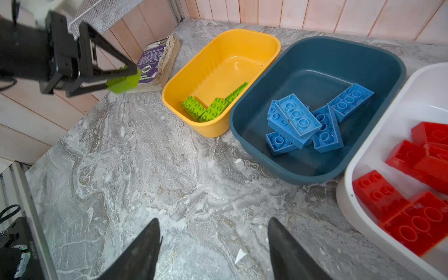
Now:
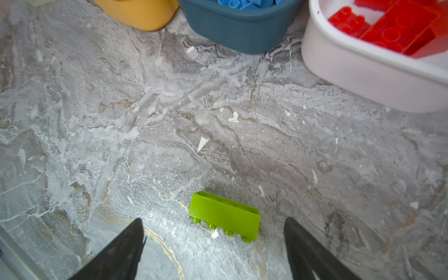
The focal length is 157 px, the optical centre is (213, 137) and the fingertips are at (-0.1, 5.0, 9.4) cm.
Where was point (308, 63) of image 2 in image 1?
[342, 211]
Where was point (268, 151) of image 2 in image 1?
out of view
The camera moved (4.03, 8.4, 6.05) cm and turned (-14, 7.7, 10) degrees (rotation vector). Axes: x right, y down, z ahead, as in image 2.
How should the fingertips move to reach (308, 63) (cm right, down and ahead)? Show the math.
Same point in image 1: (342, 211)
Lens distortion: small, but non-square pixels can throw off triangulation
Depth by eye ≈ 17.1 cm
Right of the camera ≈ 10.5 cm
Down from the camera ≈ -7.6 cm
Offset = (right, down, depth) − fingertips = (10.5, -7.6, 17.1) − (-0.1, 5.0, 9.4) = (10.6, -12.6, 7.7) cm
Would closing now pinch that exact spot? no
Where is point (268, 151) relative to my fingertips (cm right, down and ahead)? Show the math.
Same point in image 1: out of view, so can't triangulate
Depth by eye ≈ 17.3 cm
Right of the camera = (x − centre x) × depth ÷ focal length = (268 − 213) × 17.3 ÷ 157 = 6.1 cm
Down from the camera = (y − centre y) × depth ÷ focal length = (151 − 137) × 17.3 ÷ 157 = 1.5 cm
Offset = (right, down, depth) − fingertips = (6.1, 1.5, 17.3) − (-0.1, 5.0, 9.4) = (6.2, -3.5, 7.9) cm
Would closing now pinch that exact spot? no
